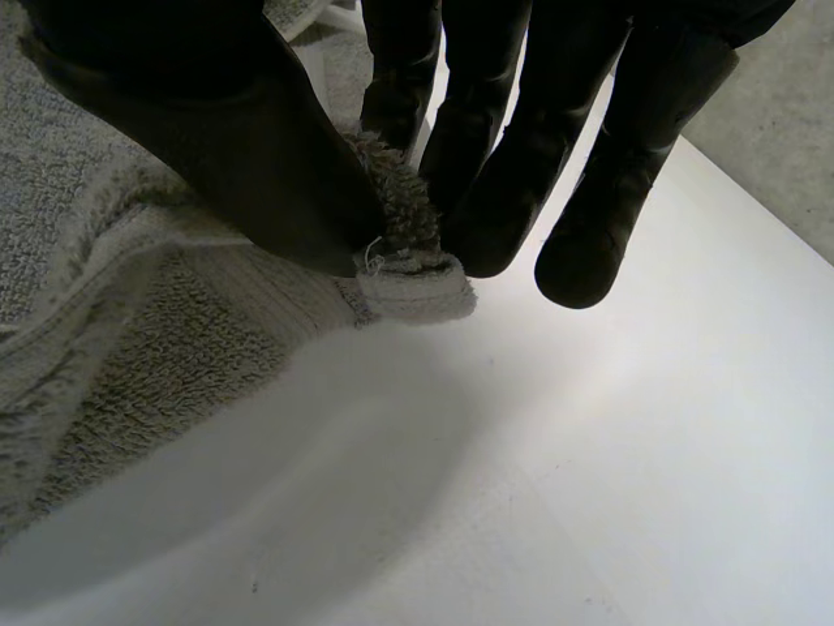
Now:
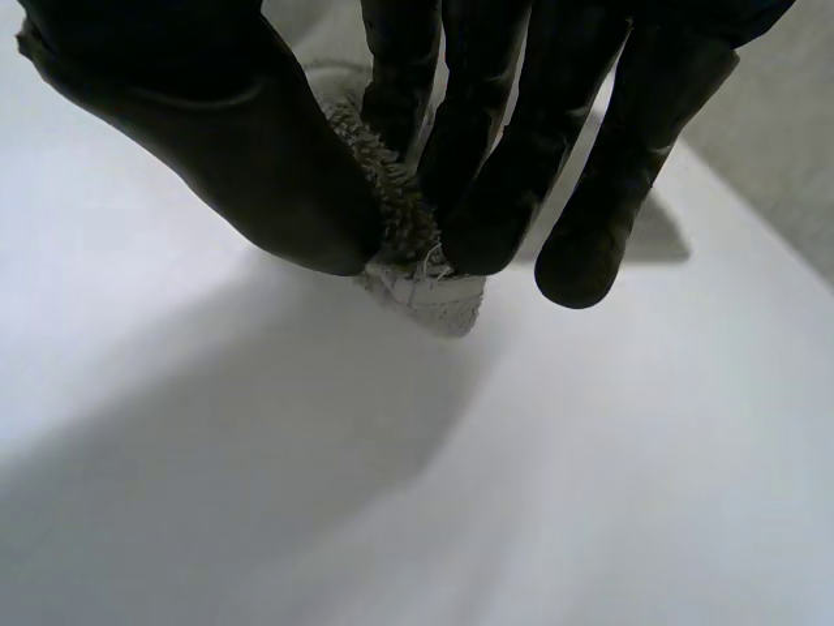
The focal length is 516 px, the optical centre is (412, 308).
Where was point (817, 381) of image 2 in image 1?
out of view
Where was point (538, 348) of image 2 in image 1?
[748, 515]
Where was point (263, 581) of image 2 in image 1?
out of view
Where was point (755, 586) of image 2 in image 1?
out of view
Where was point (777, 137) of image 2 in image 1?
out of view
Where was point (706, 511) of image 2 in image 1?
out of view
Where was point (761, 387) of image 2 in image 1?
out of view
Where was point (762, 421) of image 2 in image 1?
out of view
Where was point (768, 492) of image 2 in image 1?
out of view
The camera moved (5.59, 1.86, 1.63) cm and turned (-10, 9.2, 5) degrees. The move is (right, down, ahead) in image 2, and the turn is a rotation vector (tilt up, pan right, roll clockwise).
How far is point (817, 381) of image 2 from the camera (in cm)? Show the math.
In image 1: out of view, so can't triangulate
Estimated depth ≈ 37.9 cm
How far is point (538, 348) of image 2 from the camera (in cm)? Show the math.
In image 1: (748, 515)
Lens distortion: small
Corrected for the turn = (748, 515) rotated by (10, -9.2, -5) degrees = (639, 381)
Parallax in x = 639 - 538 = 101 px
Pixels from centre = 639 - 412 = 227 px
Depth = (focal length × move right - pixels from centre × move ahead) / parallax = (516 × 5.59 - 227 × 1.63) / 101 = (2884.44 - 370.01) / 101 = 2514.43 / 101 = 24.9 cm
